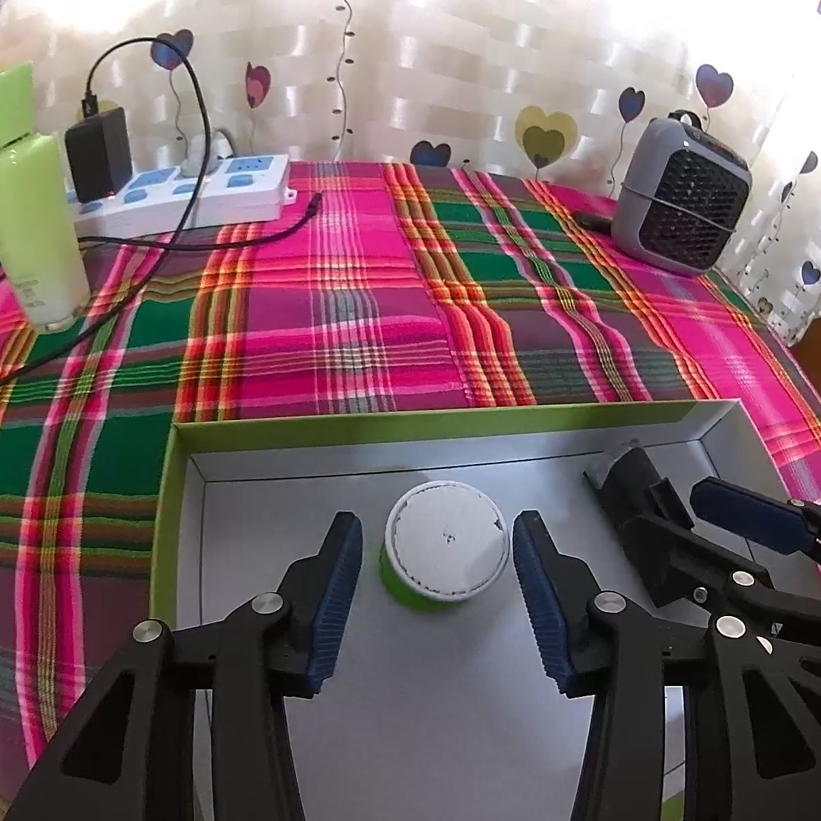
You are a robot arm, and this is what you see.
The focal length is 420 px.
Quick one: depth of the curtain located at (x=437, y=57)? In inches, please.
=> Roughly 11.1 in
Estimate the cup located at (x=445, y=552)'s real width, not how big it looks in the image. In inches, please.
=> Roughly 1.4 in
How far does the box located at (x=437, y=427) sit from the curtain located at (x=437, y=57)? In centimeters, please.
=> Roughly 36.9 cm
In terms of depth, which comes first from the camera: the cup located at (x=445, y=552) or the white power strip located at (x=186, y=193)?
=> The cup
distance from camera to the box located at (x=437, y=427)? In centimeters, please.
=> Roughly 13.3 cm
